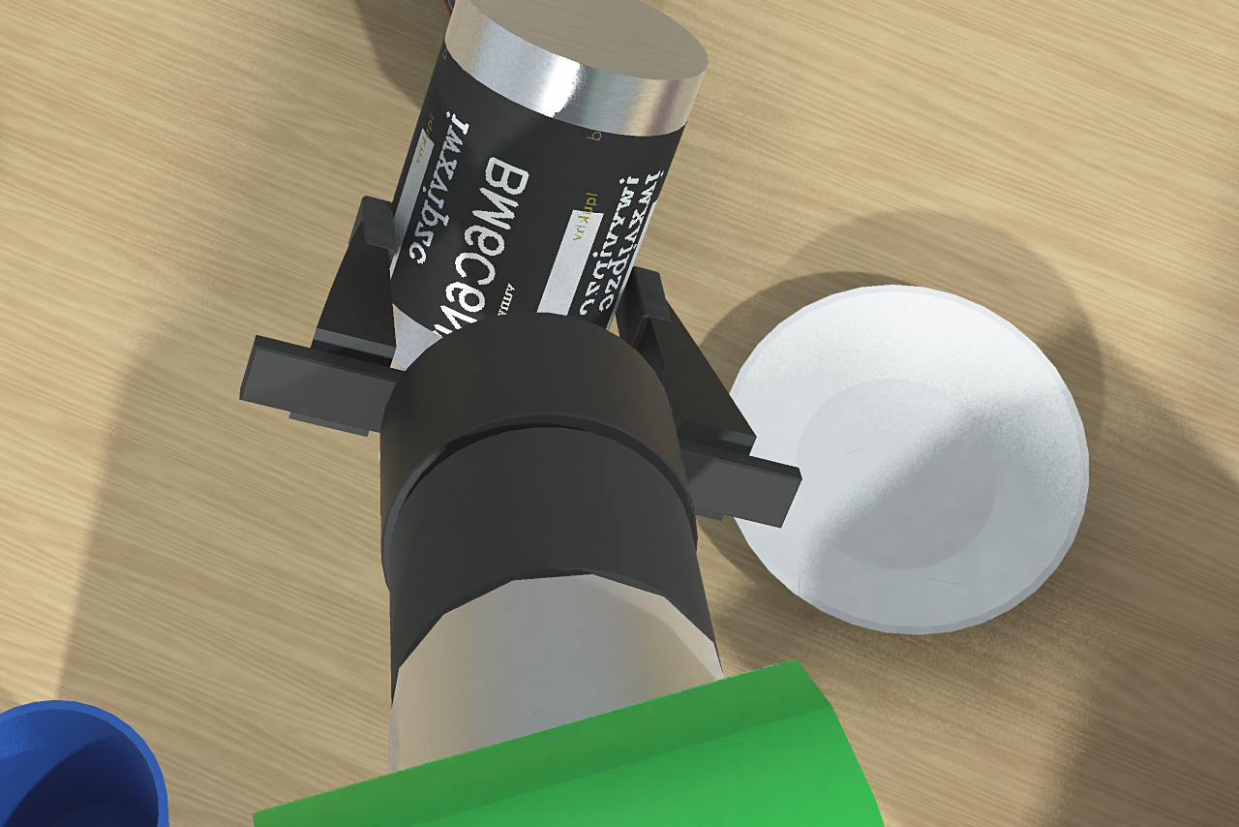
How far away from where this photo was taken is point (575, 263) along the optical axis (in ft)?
1.885

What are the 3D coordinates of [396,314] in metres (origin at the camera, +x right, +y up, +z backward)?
(-0.056, 0.025, -0.589)

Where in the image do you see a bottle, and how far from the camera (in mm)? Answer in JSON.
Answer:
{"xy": [536, 162], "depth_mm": 558}

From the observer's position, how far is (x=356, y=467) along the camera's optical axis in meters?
0.893

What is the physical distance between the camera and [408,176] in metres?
0.584

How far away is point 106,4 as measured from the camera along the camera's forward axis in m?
0.959

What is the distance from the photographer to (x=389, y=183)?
93.7 centimetres

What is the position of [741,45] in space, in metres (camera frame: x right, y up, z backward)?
(0.051, 0.152, -0.968)

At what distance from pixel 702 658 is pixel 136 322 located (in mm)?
534

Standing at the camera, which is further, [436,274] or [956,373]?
[956,373]

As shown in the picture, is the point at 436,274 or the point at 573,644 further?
the point at 436,274

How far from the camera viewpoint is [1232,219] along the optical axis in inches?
37.45

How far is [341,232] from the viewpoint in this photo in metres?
0.928

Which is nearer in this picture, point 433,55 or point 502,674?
point 502,674

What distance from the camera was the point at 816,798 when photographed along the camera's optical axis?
350 millimetres

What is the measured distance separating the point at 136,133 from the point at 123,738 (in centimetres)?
28.7

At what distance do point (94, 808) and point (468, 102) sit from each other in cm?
38.2

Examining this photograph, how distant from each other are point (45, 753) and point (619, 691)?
441mm
